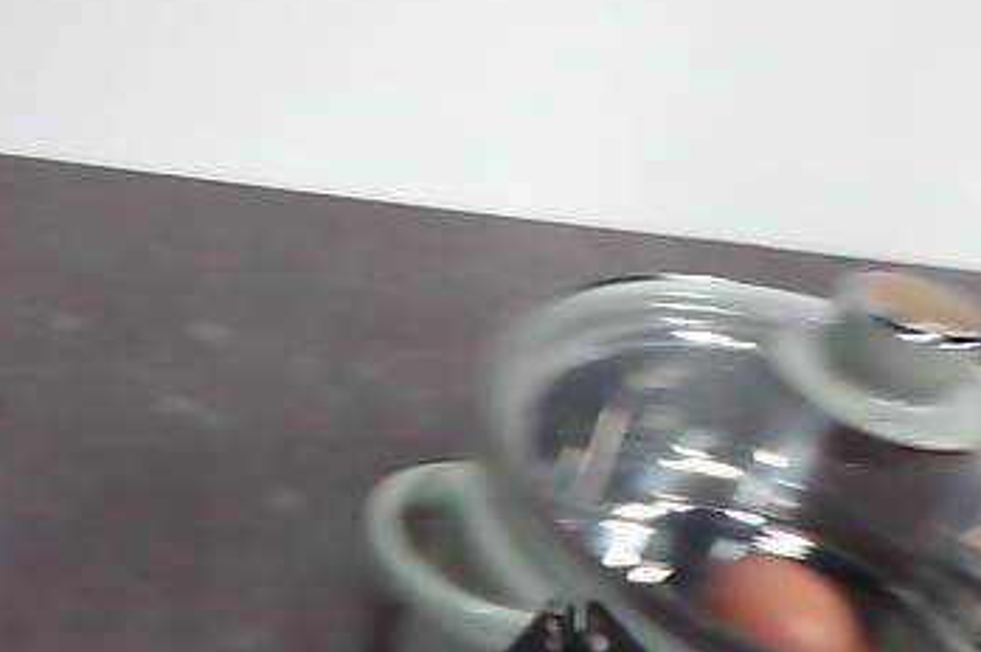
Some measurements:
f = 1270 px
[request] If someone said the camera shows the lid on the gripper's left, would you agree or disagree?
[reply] disagree
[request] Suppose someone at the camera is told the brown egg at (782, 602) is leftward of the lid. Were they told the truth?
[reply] yes
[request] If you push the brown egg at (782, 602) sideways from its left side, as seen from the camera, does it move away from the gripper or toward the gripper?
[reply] away from the gripper
